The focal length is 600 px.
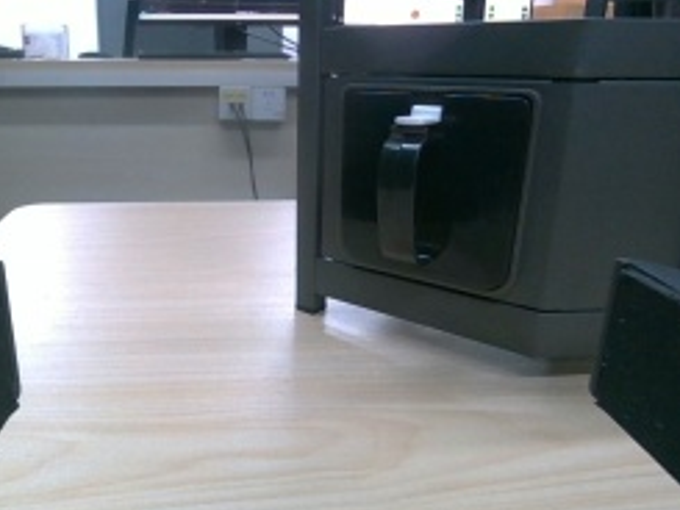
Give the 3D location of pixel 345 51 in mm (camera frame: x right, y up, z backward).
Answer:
(1, 72, -215)

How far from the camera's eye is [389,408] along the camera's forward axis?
0.193m

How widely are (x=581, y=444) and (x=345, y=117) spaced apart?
0.416 feet

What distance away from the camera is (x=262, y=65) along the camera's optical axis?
5.149 ft

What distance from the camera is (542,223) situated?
19.3 cm

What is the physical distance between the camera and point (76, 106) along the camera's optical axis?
4.743 feet

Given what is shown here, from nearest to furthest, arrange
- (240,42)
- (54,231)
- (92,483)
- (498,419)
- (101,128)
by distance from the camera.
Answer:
1. (92,483)
2. (498,419)
3. (54,231)
4. (101,128)
5. (240,42)

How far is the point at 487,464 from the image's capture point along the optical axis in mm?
171

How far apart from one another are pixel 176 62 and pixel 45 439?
1.483 meters

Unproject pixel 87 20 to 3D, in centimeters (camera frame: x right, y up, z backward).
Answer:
(-126.8, 118.5, -285.7)

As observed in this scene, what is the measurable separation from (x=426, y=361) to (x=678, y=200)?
9.4 cm

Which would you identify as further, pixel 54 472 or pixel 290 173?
pixel 290 173

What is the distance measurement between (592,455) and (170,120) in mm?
1503

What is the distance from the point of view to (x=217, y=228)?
367 millimetres

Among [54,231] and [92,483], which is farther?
[54,231]

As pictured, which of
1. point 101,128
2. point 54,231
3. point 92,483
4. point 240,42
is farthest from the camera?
point 240,42

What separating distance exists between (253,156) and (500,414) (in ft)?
4.911

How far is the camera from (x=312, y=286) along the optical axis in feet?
0.823

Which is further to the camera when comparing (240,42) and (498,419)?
(240,42)

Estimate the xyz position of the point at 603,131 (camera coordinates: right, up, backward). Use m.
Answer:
(0.075, 0.036, -0.188)

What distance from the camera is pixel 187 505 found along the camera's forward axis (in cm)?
14.3

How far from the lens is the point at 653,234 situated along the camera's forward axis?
203 millimetres

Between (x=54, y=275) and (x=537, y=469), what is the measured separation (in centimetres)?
22.2
